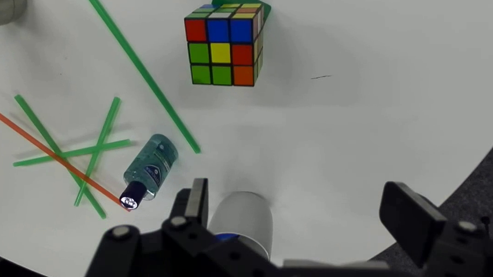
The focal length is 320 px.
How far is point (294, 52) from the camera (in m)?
0.34
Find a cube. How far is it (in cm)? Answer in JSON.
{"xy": [224, 49], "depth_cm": 24.5}
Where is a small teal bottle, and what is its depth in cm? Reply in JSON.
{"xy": [150, 165], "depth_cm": 40.3}
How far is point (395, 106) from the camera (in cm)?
34.9
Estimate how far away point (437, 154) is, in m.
0.37
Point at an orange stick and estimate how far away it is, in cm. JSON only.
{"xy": [50, 152], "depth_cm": 49.1}
